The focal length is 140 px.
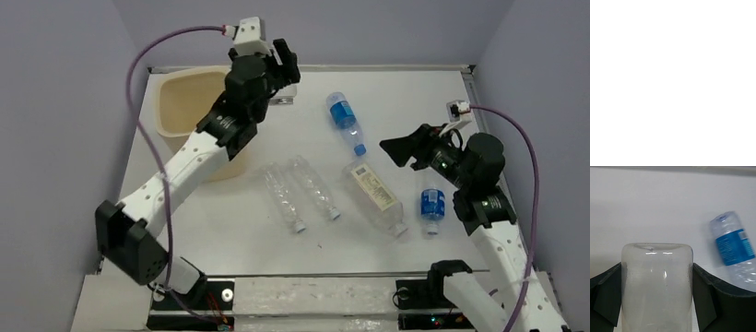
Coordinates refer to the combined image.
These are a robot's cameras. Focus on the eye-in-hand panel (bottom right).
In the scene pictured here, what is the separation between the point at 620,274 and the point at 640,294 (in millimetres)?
27

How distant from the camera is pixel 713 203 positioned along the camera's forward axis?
1.155 feet

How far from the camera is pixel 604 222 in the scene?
297 mm

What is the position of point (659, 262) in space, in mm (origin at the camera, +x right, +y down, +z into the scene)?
(-13, 13, 130)

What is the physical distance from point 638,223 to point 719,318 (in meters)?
0.28

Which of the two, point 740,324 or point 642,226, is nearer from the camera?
point 740,324

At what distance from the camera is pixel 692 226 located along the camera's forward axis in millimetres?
329

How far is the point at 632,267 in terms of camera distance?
12.7 cm

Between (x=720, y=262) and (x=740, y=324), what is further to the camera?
(x=720, y=262)

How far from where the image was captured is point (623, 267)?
0.13 meters

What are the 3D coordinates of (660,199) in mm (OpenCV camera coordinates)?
(-32, -122, 332)

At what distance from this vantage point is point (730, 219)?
0.28m

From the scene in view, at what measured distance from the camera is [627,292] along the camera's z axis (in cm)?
12.5

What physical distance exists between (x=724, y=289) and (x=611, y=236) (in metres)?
0.28

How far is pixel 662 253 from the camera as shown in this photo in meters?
0.13

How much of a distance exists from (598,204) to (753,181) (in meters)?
0.41
